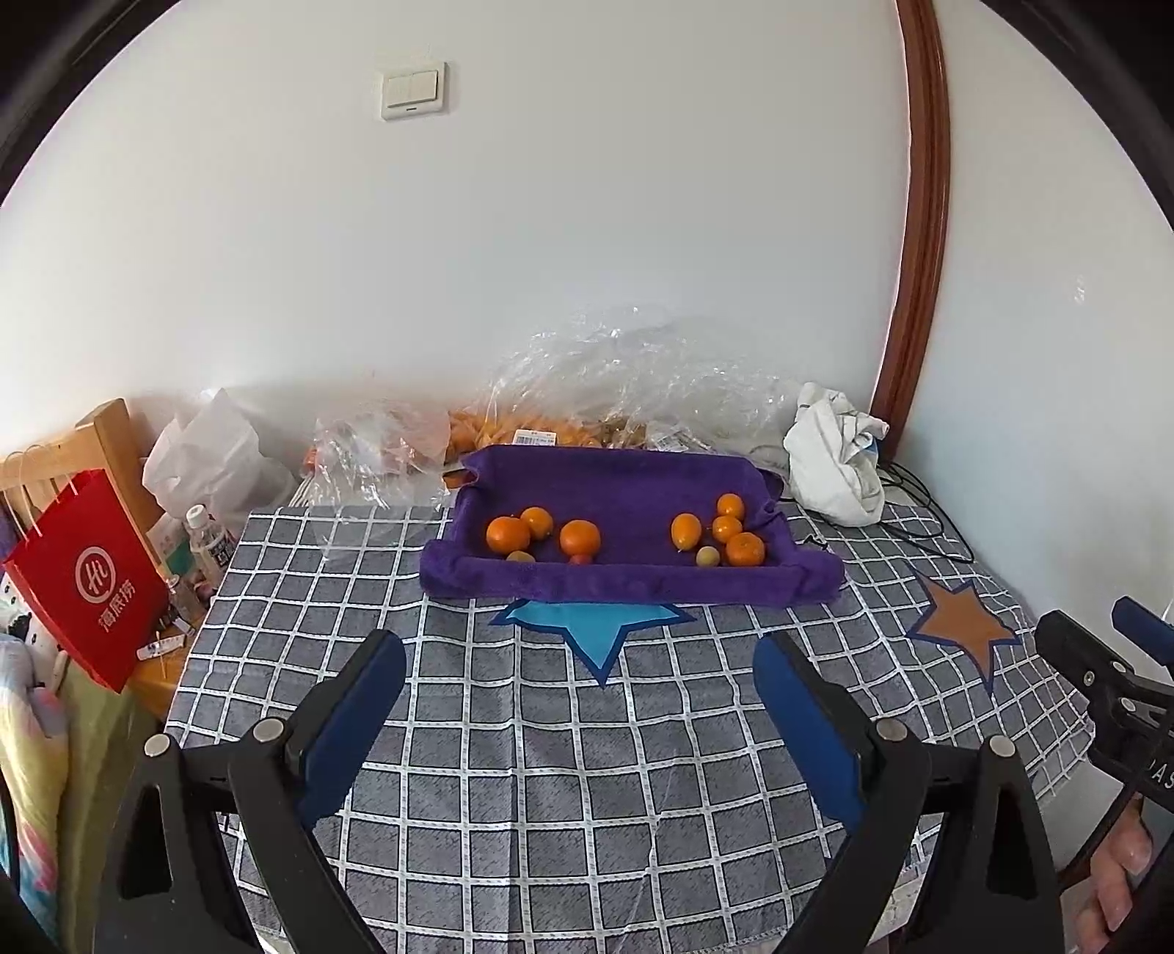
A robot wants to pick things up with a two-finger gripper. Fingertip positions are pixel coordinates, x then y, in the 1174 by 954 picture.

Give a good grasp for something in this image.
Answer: [[660, 533], [709, 545]]

